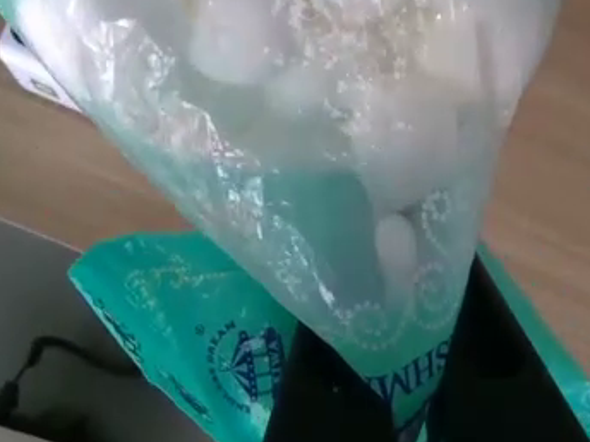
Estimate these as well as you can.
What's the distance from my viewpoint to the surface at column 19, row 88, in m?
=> 0.435
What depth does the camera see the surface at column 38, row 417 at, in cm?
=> 103.1
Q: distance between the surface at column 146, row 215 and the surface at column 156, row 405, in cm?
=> 73.0
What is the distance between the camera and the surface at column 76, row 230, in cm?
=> 42.0
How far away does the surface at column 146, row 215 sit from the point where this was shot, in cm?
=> 42.5
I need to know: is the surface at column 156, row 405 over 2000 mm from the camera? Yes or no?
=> no
